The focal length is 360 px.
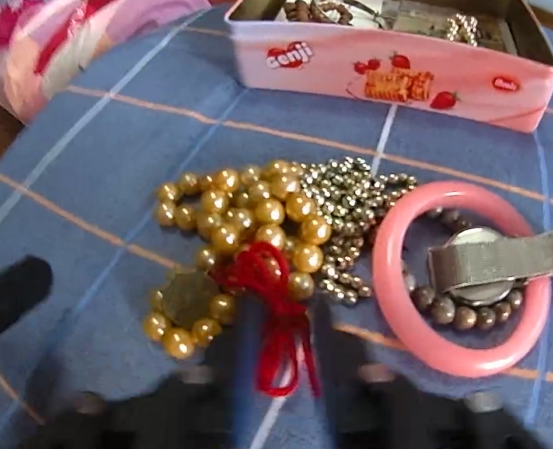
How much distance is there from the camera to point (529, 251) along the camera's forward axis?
0.11 metres

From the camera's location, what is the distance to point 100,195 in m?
0.17

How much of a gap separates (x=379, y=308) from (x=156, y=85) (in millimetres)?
197

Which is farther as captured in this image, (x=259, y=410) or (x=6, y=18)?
(x=6, y=18)

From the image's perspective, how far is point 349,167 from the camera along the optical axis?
0.529 feet

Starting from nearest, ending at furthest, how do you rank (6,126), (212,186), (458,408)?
(458,408)
(212,186)
(6,126)

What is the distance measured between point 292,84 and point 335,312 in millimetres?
138

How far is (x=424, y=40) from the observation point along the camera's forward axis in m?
0.15

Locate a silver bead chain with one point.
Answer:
[346, 192]

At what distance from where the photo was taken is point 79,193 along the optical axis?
0.17 m

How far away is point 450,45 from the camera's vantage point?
149 mm

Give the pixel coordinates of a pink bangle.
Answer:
(464, 363)

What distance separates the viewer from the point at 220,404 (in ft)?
0.25

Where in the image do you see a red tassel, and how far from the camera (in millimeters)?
(282, 343), 117 millimeters

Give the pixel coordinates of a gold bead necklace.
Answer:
[247, 215]

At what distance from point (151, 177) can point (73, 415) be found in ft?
0.44

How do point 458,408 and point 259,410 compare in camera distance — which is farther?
point 259,410

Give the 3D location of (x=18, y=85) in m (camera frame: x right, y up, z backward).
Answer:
(-0.651, 0.345, -0.675)

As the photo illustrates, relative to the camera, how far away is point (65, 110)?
218mm

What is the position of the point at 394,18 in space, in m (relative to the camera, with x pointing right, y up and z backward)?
(0.095, 0.165, -0.242)

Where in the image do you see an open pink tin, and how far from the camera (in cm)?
(381, 74), 17.8 cm

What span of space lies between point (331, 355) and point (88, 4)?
858mm

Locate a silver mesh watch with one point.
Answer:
[510,262]
